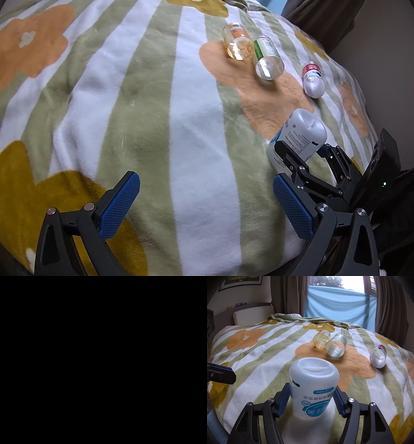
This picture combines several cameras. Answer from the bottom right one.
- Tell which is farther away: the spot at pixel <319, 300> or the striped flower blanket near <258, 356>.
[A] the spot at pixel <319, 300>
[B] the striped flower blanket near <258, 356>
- [A]
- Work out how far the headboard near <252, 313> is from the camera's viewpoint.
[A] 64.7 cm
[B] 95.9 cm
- [A]
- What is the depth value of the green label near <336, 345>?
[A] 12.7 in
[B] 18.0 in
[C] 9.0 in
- [C]
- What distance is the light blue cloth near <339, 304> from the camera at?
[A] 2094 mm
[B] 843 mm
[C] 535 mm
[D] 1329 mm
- [B]
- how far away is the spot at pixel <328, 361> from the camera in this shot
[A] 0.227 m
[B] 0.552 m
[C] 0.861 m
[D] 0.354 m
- [A]
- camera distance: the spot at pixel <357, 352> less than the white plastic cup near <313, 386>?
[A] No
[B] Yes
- [A]
